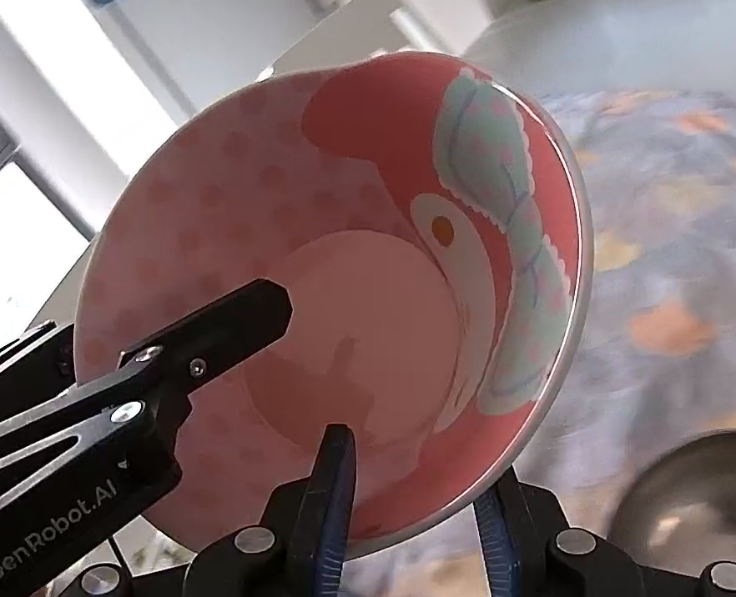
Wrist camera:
1. Let me know the depth of point (133,147). In centimeters, please. Leave out the unit.
122.4
2. How far is point (190,168) to point (545,123), in centimeters? Leave out the unit.
11.1
3. Find the distance between point (545,123) and the camera. In centimeters, please. Leave out the unit.
10.2
4. Need depth of point (225,213) from the camera. In centimeters, please. Leave out the unit.
16.9
